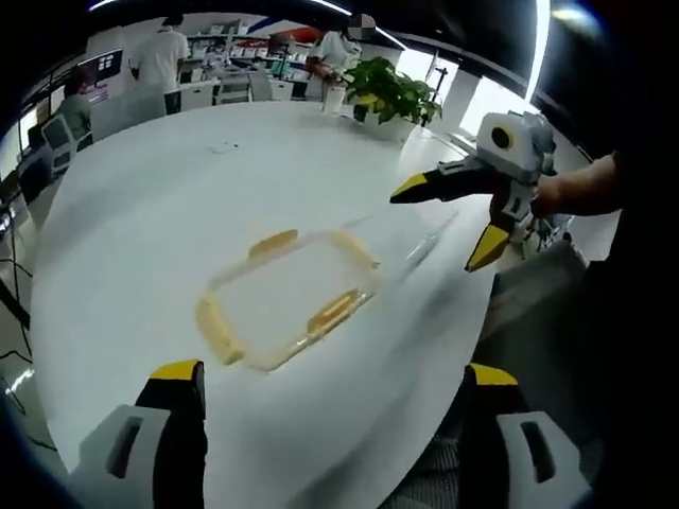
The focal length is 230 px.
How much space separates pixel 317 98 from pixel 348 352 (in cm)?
165.3

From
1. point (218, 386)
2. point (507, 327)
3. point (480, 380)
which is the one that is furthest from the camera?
point (507, 327)

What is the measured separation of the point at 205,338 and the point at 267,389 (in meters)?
0.072

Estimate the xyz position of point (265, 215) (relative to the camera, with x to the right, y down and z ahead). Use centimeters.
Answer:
(-9.7, -6.4, 29.5)

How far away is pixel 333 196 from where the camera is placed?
36.8cm

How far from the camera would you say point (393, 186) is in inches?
18.34

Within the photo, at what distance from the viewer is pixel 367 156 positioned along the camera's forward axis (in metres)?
0.562

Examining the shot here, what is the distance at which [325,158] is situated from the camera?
18.74 inches

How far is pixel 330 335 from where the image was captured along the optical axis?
0.680 ft

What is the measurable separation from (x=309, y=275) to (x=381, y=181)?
31.6 cm

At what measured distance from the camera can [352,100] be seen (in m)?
0.708

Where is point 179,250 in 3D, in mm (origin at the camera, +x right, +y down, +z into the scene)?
(-185, -14, 220)

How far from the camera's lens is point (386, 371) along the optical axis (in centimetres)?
19.5

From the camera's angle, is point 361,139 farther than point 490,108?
No

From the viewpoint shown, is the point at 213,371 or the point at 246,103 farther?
the point at 246,103

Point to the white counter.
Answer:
(137, 202)

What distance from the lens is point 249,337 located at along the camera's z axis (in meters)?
0.183

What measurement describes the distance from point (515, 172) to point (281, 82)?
3.363 metres
